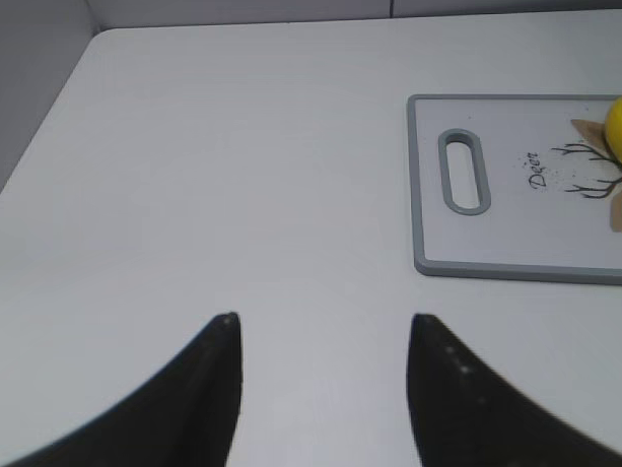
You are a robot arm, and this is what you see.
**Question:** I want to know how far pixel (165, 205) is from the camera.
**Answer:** 47.1 cm

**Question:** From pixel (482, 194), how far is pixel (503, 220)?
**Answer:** 3.2 cm

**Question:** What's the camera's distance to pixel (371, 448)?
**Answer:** 32.8 cm

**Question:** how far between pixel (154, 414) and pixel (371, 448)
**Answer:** 28.2 cm

